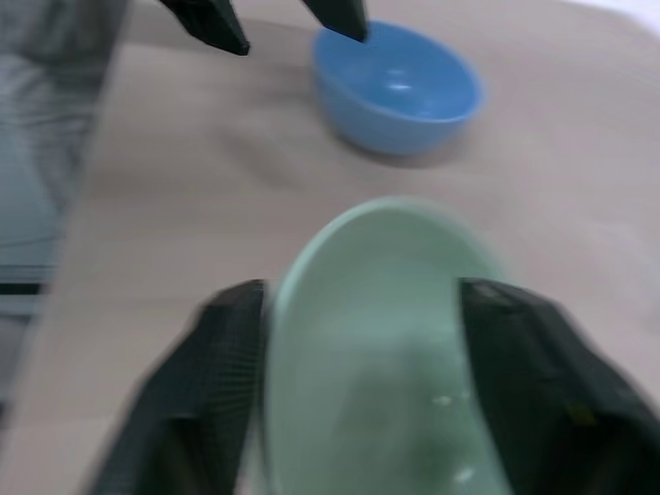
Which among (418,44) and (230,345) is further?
(418,44)

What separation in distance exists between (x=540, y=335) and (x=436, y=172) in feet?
0.86

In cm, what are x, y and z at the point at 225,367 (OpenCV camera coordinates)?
(-1.7, 2.0, 6.6)

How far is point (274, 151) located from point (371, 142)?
0.07m

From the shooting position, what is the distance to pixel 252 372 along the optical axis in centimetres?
8.1

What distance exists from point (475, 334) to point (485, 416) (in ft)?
0.06

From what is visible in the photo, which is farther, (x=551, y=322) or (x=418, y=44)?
(x=418, y=44)

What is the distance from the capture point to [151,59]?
30.9 cm

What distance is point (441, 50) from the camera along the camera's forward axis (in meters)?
0.33

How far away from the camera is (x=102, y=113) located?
0.883ft

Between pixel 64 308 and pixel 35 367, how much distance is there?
2.9 centimetres

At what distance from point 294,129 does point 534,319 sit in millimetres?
257

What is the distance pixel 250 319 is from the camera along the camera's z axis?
0.08 m

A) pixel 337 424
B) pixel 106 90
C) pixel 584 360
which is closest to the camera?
pixel 584 360

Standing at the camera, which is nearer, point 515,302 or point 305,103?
point 515,302

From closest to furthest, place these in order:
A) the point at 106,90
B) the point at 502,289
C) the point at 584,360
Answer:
the point at 584,360
the point at 502,289
the point at 106,90

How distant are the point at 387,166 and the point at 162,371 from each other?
0.857 feet

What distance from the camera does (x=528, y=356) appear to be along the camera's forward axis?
6.6 cm

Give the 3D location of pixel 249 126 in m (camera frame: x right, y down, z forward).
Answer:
(-0.055, -0.086, 0.291)

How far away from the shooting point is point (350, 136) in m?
0.29

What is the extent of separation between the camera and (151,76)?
0.979 ft

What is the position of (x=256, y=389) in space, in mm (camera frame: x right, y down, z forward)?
(-15, 30, 85)

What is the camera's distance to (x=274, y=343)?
0.338 feet
